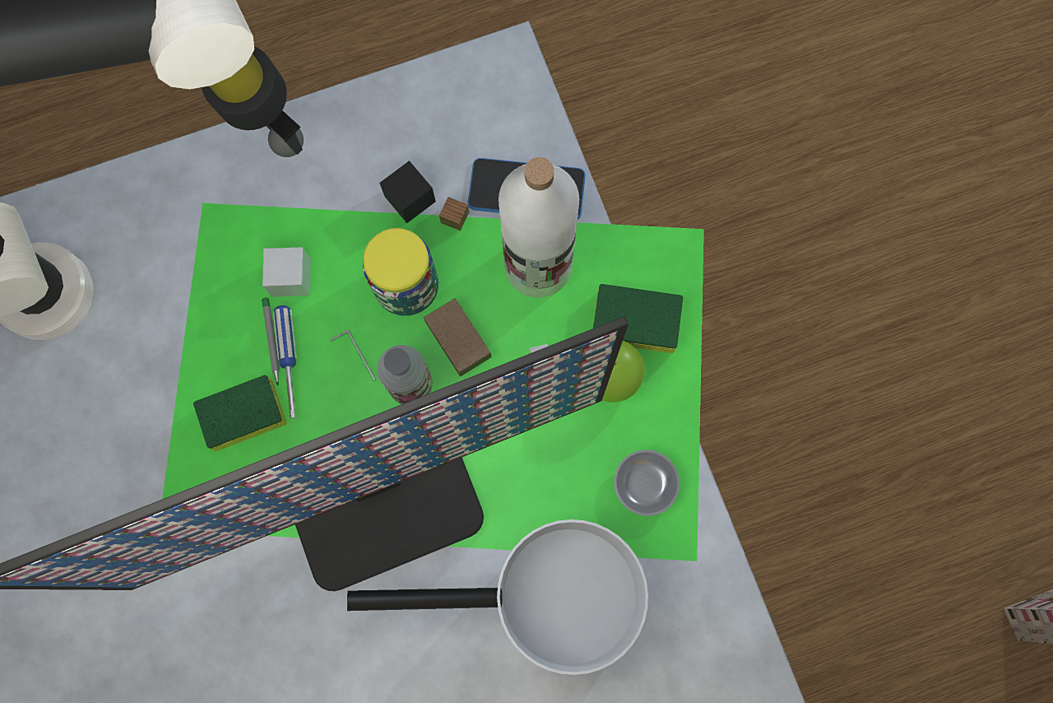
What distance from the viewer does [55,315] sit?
1307 mm

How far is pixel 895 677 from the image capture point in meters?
2.026

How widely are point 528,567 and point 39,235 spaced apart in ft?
2.545

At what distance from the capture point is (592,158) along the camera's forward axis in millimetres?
2279

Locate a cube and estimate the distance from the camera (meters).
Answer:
(454, 213), 1.340 meters

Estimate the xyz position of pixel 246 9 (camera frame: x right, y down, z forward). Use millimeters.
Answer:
(-640, -782, 2369)

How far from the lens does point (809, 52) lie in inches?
91.85

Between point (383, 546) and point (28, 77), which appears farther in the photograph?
point (383, 546)

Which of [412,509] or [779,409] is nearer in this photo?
[412,509]

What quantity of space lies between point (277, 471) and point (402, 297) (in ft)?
1.394

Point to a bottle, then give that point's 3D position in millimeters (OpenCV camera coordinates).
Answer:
(538,226), at (13, -133, 1105)

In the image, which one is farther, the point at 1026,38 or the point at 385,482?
the point at 1026,38

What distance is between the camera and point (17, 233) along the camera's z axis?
1202 millimetres

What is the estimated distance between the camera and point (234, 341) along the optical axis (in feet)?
4.374

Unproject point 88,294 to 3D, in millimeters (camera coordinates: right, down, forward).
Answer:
(-563, -73, 1331)

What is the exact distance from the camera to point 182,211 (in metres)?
1.375

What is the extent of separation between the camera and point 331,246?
1.361 m

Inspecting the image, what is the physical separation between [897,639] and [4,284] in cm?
171.0

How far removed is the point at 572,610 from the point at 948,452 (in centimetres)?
119.9
